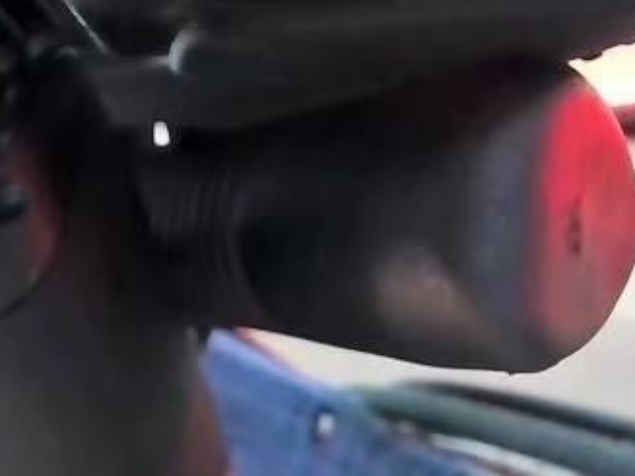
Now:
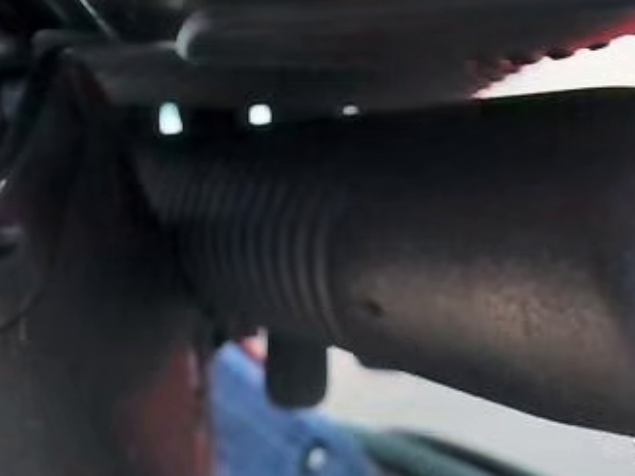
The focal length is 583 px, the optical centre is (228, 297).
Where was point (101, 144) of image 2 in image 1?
on the gripper
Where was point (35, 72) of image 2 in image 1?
on the gripper
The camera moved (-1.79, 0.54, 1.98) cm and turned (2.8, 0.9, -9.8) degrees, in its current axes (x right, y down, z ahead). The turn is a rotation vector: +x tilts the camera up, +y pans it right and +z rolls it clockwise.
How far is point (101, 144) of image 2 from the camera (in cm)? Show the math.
In image 1: it moves with the camera, so can't triangulate
Estimated depth ≈ 7.2 cm
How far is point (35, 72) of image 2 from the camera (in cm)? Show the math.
In image 1: it moves with the camera, so can't triangulate
Estimated depth ≈ 6.3 cm
